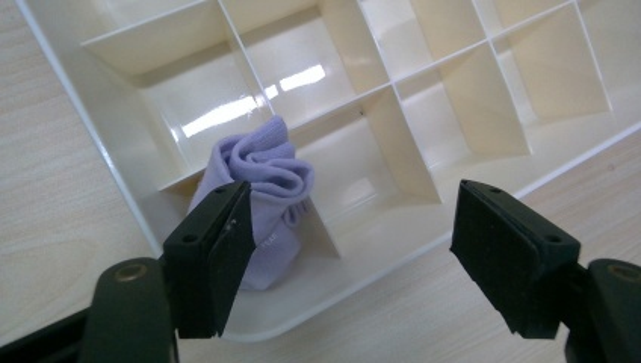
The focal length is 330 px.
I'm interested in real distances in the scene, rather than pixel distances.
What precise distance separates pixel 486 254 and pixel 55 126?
0.204 m

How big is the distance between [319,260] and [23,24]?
188 millimetres

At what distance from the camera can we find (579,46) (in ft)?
0.586

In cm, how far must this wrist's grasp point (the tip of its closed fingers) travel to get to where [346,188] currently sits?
8.7

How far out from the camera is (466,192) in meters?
0.093

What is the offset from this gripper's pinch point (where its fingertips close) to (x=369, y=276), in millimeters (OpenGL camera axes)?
(9, -28, -12)

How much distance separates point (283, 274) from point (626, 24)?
0.257m

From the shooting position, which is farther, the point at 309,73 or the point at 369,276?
the point at 309,73

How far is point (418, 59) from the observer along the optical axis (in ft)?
0.677

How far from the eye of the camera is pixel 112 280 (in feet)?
0.206

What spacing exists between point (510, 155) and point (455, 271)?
87 mm

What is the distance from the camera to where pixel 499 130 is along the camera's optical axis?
0.601ft

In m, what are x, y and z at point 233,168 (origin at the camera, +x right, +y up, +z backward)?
(-0.031, 0.005, -0.117)

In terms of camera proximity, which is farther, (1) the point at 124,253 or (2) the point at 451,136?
(2) the point at 451,136

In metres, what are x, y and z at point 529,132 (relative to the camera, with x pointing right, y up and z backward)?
(0.131, 0.031, -0.205)

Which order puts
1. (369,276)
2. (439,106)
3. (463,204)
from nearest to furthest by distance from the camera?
(463,204)
(369,276)
(439,106)

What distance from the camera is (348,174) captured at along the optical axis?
200 millimetres

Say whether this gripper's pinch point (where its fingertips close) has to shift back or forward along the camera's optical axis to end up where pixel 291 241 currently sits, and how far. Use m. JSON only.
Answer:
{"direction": "forward", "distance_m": 0.054}

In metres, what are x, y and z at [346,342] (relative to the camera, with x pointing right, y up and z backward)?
(0.017, -0.102, -0.208)

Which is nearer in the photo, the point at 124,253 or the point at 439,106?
the point at 124,253

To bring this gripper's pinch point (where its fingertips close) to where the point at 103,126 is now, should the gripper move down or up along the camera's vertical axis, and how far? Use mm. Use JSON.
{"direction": "up", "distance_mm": 26}

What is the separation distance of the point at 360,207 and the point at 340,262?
5.9 centimetres

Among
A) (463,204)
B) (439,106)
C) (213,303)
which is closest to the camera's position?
(213,303)

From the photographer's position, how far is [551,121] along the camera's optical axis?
20.6 cm

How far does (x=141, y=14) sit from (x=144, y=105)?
0.049 metres

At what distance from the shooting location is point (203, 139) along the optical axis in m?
0.182

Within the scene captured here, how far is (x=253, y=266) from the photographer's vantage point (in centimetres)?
14.9
